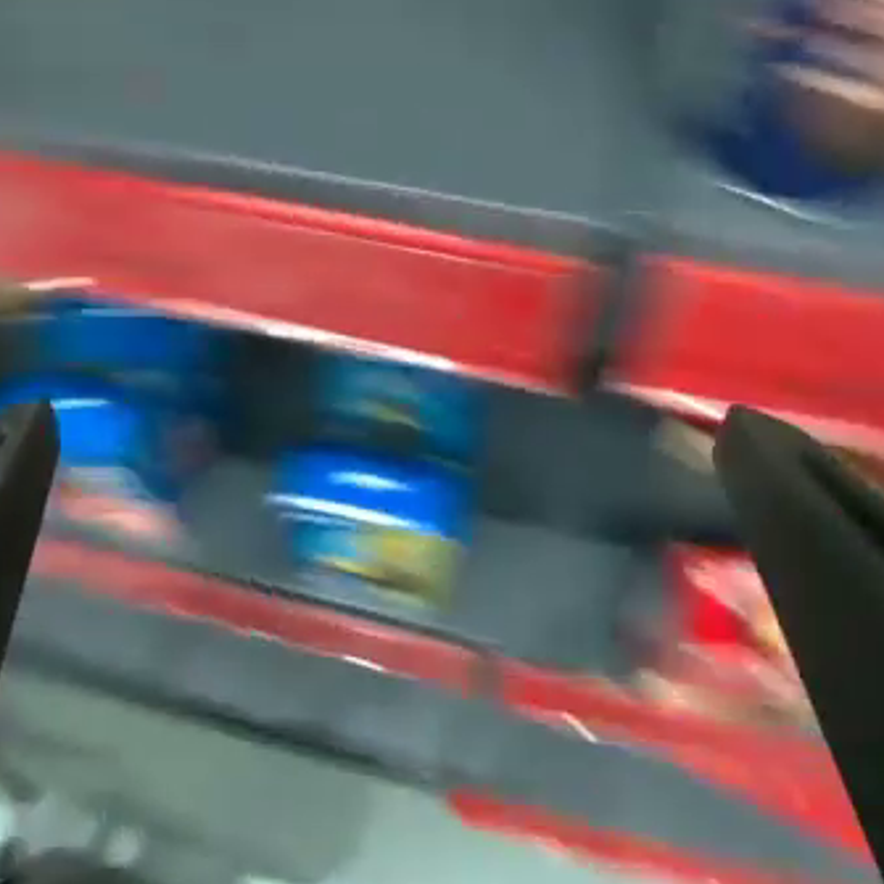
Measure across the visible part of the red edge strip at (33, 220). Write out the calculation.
Real size: about 3.8 cm
Edges: (21, 279), (45, 163)
Apparent size = sqrt((45 - 21)^2 + (279 - 163)^2) = 118 px
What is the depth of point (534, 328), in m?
0.23
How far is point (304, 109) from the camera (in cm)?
24.1
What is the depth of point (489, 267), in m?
0.23
